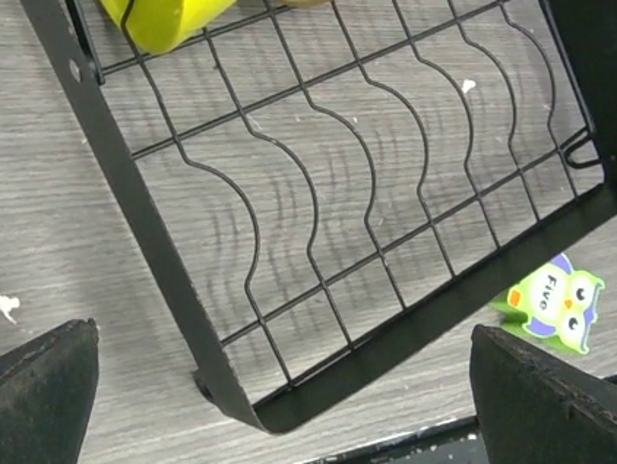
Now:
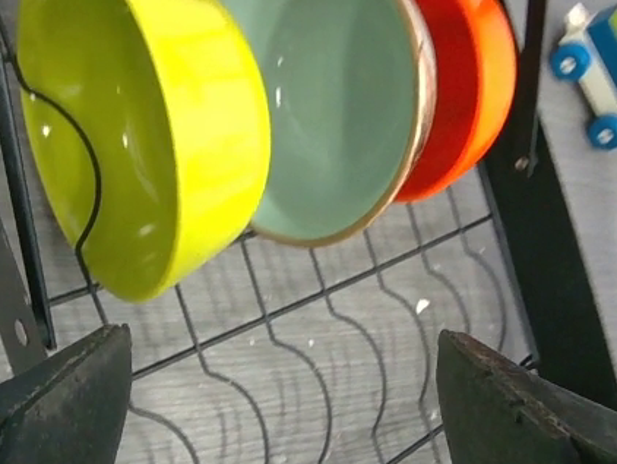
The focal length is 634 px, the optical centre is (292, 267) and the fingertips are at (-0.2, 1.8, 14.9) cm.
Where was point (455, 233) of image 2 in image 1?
[494, 4]
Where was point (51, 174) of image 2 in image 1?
out of view
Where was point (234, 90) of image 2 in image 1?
out of view
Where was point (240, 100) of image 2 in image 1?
out of view
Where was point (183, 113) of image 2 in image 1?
out of view
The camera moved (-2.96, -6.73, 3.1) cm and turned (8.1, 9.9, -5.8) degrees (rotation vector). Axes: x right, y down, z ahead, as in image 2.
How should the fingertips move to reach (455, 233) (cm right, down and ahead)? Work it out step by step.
Match in image 1: (494, 4)
Lens distortion: small
Corrected for the turn = (494, 4) rotated by (-8.1, -9.9, 5.8) degrees = (391, 126)
Shift in y = 126 - 233 = -107 px
Pixels from centre = 126 - 267 = -141 px
Depth = (focal length * move down - pixels from centre * move ahead) / shift = (634 * (-6.73) - (-141) * 3.1) / (-107) = (-4266.82 - (-437.1)) / (-107) = -3829.72 / (-107) = 35.8 cm
Right of the camera = (x - centre x) * depth / focal length = (455 - 292) * 35.8 / 634 = 9.2 cm
Down from the camera = (y - centre y) * depth / focal length = (233 - 267) * 35.8 / 634 = -1.9 cm
Offset = (right, down, depth) - fingertips = (9.2, -1.9, 35.8) - (-0.2, 1.8, 14.9) = (9.4, -3.7, 20.9) cm
Between the fingers? no
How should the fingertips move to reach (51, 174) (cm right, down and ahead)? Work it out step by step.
Match in image 1: out of view, so can't triangulate
Estimated depth: about 24.4 cm
Right of the camera = (x - centre x) * depth / focal length = (51 - 292) * 24.4 / 634 = -9.3 cm
Down from the camera = (y - centre y) * depth / focal length = (174 - 267) * 24.4 / 634 = -3.6 cm
Offset = (right, down, depth) - fingertips = (-9.3, -3.6, 24.4) - (-0.2, 1.8, 14.9) = (-9.1, -5.4, 9.5) cm
Between the fingers? no
